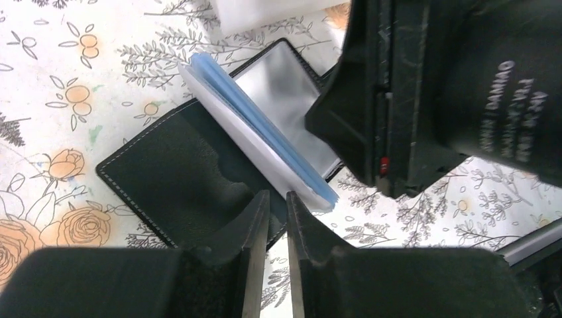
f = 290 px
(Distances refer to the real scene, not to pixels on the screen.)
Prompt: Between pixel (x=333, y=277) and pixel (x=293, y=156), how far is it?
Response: Roughly 10.6 centimetres

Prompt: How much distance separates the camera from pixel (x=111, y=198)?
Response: Roughly 16.8 centimetres

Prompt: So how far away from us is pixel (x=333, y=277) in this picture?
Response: Roughly 4.0 centimetres

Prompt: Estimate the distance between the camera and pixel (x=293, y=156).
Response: Roughly 14.4 centimetres

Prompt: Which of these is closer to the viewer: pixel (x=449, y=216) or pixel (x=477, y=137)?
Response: Pixel (x=477, y=137)

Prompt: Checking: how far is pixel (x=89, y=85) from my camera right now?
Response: Roughly 17.6 centimetres

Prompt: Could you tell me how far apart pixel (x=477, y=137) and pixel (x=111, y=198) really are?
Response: Roughly 18.5 centimetres

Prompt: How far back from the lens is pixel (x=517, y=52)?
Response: Roughly 7.7 centimetres

